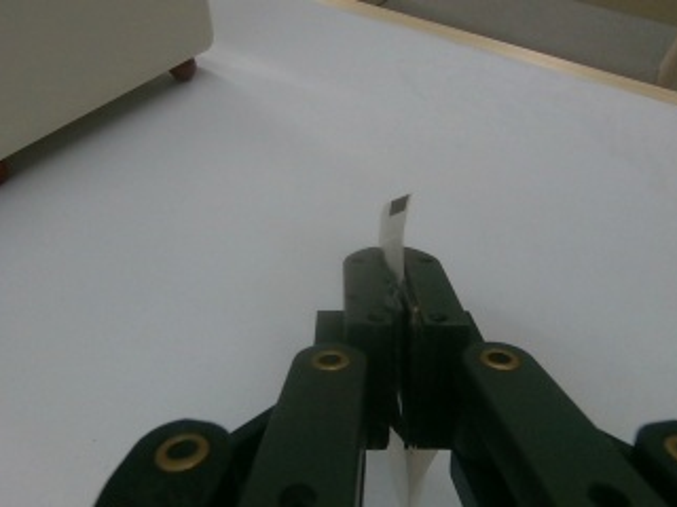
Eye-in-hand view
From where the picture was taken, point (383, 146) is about 253 millimeters away.
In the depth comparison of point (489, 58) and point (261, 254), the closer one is point (261, 254).
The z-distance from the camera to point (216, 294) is 186 millimeters.
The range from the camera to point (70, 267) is 190 millimeters.
